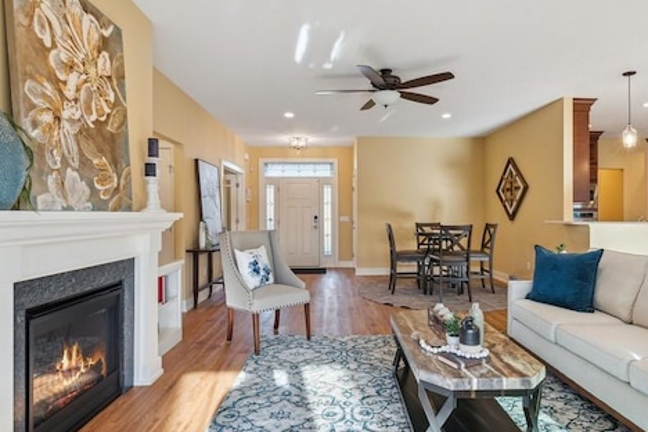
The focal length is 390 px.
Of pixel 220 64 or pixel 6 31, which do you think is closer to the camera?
pixel 6 31

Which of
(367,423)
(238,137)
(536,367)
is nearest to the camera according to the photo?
(536,367)

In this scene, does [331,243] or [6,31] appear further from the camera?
[331,243]

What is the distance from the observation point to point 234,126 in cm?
653

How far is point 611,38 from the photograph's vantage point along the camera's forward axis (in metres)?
3.08

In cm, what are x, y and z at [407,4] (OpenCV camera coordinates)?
(60, -148, 269)

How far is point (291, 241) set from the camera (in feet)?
27.7

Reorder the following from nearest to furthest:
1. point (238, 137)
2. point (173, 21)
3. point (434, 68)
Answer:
point (173, 21), point (434, 68), point (238, 137)

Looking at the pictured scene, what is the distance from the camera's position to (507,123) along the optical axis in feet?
20.2

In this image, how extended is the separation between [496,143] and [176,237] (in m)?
5.51

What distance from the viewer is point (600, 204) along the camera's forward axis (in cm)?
775

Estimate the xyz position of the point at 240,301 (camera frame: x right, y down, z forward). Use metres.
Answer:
(-0.71, 0.74, 3.40)

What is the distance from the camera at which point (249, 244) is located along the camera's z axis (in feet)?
12.5

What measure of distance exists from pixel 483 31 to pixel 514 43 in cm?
41

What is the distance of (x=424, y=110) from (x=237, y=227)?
404 centimetres

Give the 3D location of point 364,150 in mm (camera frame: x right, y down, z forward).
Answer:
(796, -1247, 7312)

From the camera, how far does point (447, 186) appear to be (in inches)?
288

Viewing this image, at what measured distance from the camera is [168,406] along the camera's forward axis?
2472 mm

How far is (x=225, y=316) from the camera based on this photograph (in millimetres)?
4551

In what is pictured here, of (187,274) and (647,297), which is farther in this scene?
(187,274)

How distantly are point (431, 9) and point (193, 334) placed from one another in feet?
11.6

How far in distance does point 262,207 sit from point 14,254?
683 centimetres

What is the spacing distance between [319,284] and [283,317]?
83.6 inches
